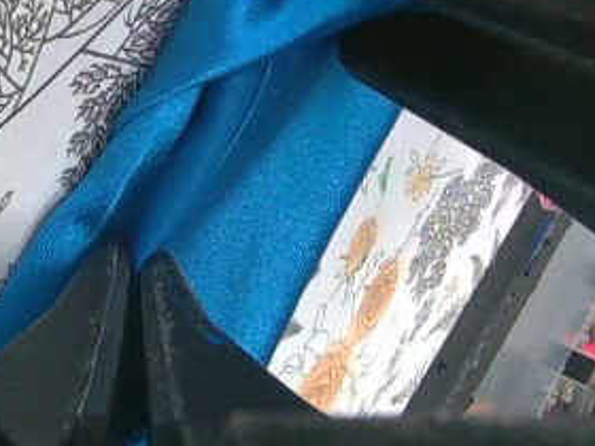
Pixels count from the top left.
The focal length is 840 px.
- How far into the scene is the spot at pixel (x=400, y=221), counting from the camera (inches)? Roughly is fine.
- The spot at pixel (x=400, y=221) sits about 11 in away.
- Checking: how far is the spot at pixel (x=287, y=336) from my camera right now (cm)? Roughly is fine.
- I'd estimate 24 cm.
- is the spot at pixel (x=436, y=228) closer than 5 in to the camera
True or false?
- False.
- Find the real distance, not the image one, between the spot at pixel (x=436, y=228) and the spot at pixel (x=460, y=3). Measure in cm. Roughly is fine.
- About 19 cm.
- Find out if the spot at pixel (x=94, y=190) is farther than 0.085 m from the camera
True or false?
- True.
